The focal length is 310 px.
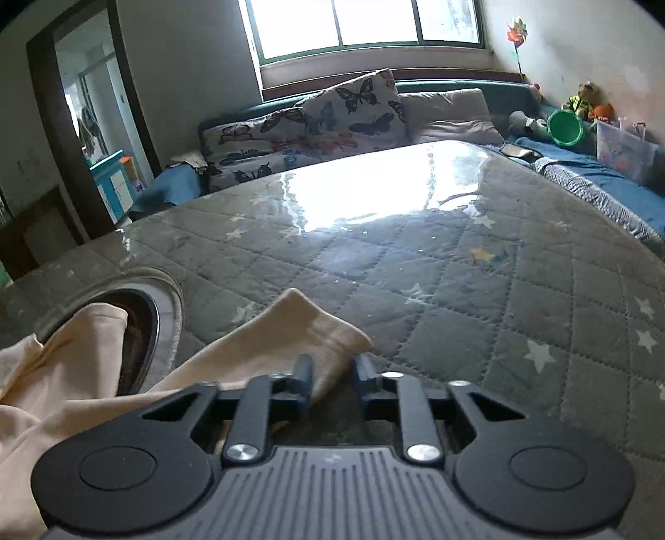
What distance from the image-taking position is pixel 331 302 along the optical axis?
0.224 meters

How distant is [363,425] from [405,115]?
177.2 centimetres

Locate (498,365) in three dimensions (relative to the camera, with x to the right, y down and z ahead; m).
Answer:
(0.096, 0.045, 0.158)

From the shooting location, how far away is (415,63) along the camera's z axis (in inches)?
76.06

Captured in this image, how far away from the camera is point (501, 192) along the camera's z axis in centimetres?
31.7

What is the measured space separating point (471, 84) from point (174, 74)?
1.859m

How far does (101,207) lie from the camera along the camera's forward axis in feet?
6.314

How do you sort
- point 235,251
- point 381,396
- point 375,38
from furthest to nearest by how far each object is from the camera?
point 375,38
point 235,251
point 381,396

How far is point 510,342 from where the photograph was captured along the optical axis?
16.8 cm

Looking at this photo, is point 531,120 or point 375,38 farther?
point 375,38

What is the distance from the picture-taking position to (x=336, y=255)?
26.8 cm

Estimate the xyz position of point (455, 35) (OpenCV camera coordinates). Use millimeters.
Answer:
(1076, -2232, 1876)

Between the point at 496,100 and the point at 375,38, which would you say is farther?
the point at 375,38

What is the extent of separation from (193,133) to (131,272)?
1.722 m

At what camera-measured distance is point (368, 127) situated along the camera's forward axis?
4.947 feet

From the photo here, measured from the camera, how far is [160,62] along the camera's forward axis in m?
1.275

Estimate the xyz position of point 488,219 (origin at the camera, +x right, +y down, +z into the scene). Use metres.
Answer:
(0.154, -0.068, 0.276)

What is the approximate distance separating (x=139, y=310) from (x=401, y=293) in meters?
0.245

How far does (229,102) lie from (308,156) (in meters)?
0.682

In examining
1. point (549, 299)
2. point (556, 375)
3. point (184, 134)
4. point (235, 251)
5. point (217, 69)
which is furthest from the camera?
point (184, 134)

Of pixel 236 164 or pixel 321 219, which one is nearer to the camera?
pixel 321 219

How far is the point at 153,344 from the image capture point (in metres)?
0.220

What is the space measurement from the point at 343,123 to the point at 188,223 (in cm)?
136.9
